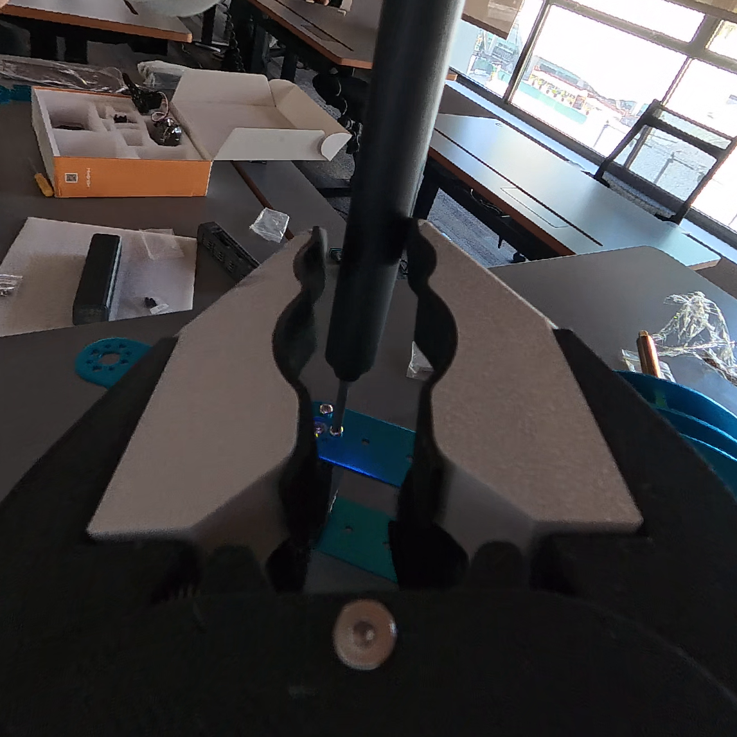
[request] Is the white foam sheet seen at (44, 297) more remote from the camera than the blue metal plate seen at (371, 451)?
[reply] yes
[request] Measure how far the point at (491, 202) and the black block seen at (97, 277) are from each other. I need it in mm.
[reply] 1289
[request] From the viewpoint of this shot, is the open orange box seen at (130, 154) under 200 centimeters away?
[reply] yes
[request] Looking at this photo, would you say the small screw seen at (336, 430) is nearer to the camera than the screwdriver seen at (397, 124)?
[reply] no
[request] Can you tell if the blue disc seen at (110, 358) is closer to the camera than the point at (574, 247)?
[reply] yes
